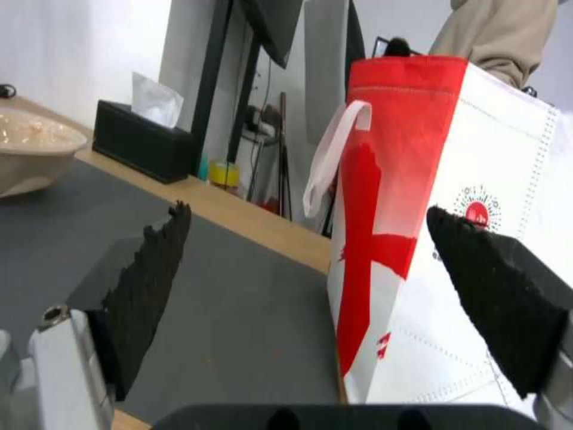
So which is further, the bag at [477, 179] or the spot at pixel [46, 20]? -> The spot at pixel [46, 20] is deeper.
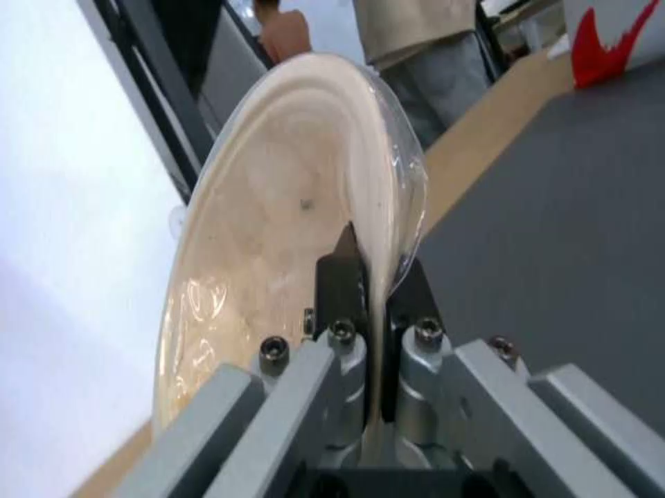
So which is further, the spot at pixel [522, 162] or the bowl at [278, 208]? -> The spot at pixel [522, 162] is deeper.
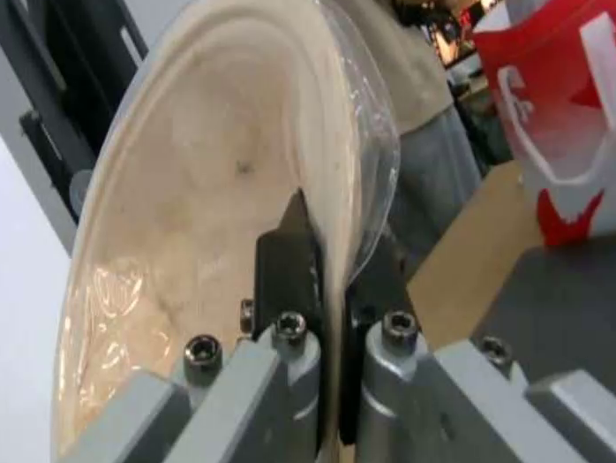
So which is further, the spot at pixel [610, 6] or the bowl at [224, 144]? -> The spot at pixel [610, 6] is deeper.
